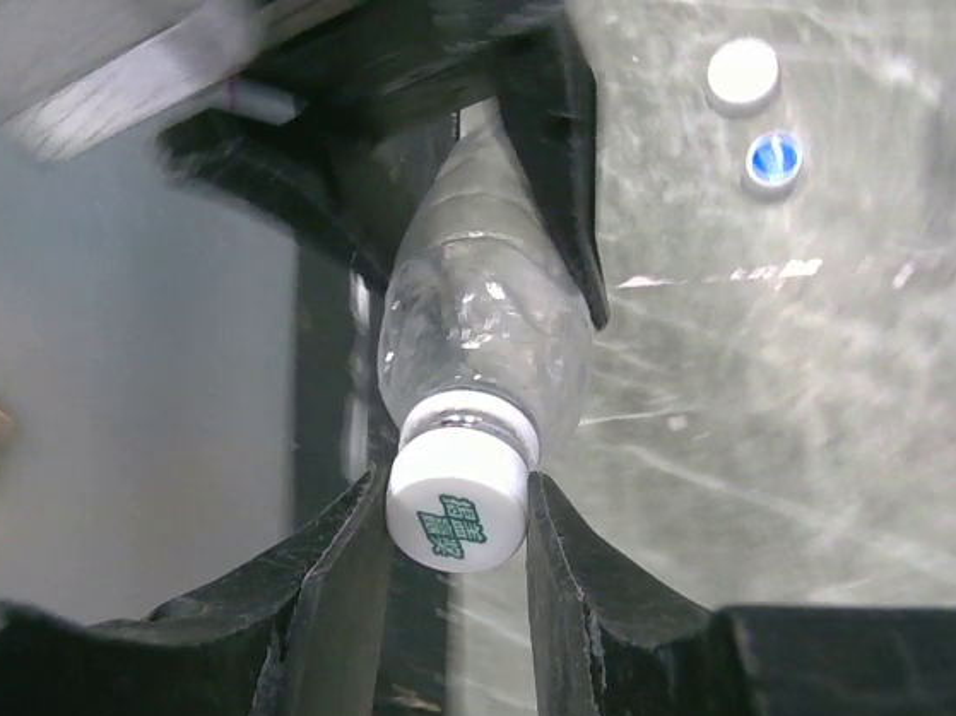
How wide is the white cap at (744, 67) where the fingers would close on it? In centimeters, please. approx. 4.0 centimeters
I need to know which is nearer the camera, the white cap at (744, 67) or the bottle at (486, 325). the bottle
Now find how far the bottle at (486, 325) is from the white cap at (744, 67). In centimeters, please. approx. 33.6 centimeters
